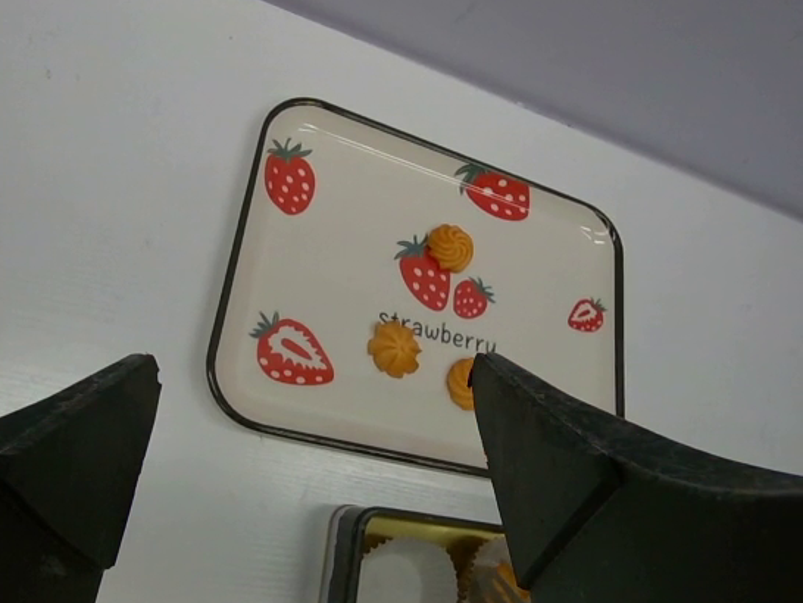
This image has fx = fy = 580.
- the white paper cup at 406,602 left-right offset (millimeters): 52 right
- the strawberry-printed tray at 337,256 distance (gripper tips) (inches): 11.8
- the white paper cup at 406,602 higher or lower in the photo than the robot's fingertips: lower
